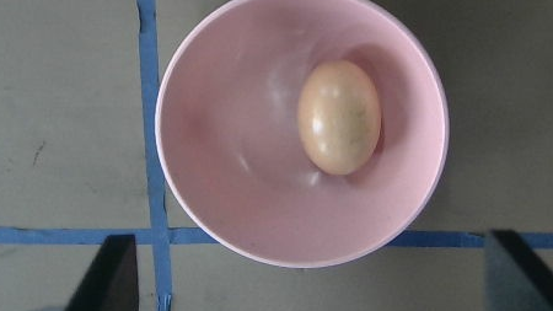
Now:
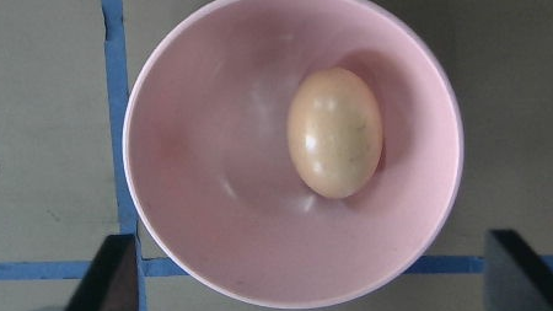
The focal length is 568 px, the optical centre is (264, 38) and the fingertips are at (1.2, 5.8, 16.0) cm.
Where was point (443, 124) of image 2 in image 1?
[432, 111]
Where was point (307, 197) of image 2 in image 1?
[314, 173]
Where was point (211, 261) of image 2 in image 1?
[229, 225]
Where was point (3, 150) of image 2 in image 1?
[48, 129]
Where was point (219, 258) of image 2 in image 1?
[236, 223]
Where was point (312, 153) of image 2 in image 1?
[318, 135]
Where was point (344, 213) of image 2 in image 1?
[346, 188]
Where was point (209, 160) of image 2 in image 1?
[229, 139]
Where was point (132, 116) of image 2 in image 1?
[162, 99]
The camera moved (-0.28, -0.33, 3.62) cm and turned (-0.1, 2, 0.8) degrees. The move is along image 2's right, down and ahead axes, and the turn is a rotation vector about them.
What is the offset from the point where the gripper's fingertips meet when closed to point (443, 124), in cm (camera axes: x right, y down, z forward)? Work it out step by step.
Same point in image 1: (432, 111)
Lens distortion: small
Corrected for the turn = (432, 111) rotated by (0.1, -2, -0.8) degrees = (412, 107)
Shift in x = 412 - 443 = -31 px
Pixels from centre = 412 - 264 = 148 px
Depth = (focal length × move right - pixels from centre × move ahead) / shift = (568 × (-0.28) - 148 × 3.62) / (-31) = (-159.04 - 535.76) / (-31) = -694.8 / (-31) = 22.4 cm
Right of the camera = (x - centre x) × depth / focal length = (443 - 264) × 22.4 / 568 = 7.1 cm
Down from the camera = (y - centre y) × depth / focal length = (124 - 38) × 22.4 / 568 = 3.4 cm
From the fingertips = (right, down, depth) - fingertips = (7.1, 3.4, 22.4) - (1.2, 5.8, 16.0) = (5.9, -2.4, 6.4) cm
If I closed now, would that point be between the fingertips? no
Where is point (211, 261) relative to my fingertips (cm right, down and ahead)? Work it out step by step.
Same point in image 1: (229, 225)
Lens distortion: small
Corrected for the turn = (229, 225) rotated by (0.1, -2, -0.8) degrees = (212, 225)
Shift in y = 225 - 261 = -36 px
Pixels from centre = 225 - 38 = 187 px
Depth = (focal length × move down - pixels from centre × move ahead) / shift = (568 × (-0.33) - 187 × 3.62) / (-36) = (-187.44 - 676.94) / (-36) = -864.38 / (-36) = 24.0 cm
Right of the camera = (x - centre x) × depth / focal length = (211 - 264) × 24.0 / 568 = -2.2 cm
Down from the camera = (y - centre y) × depth / focal length = (261 - 38) × 24.0 / 568 = 9.4 cm
From the fingertips = (right, down, depth) - fingertips = (-2.2, 9.4, 24.0) - (1.2, 5.8, 16.0) = (-3.4, 3.6, 8.0) cm
If I closed now, would that point be between the fingertips? no
